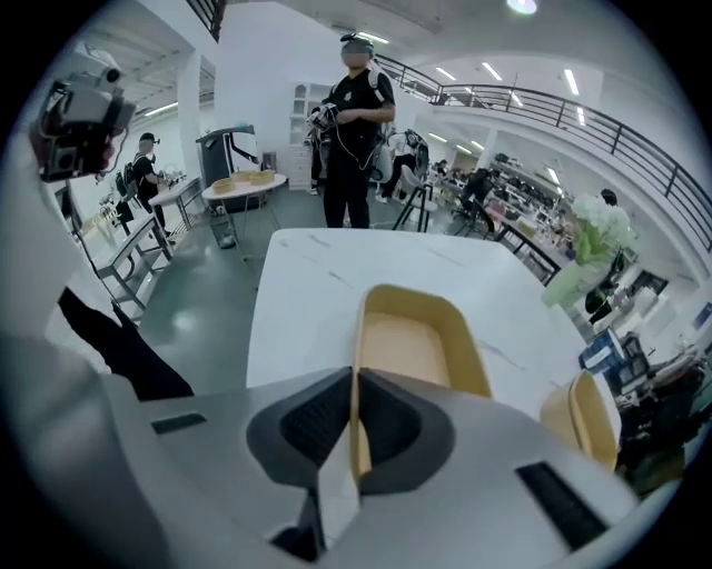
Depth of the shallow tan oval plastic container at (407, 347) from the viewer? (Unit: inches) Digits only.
7
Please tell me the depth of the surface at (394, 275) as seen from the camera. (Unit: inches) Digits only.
10
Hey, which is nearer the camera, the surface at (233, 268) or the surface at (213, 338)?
surface at (213, 338)
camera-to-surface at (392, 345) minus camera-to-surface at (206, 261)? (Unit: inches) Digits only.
-41
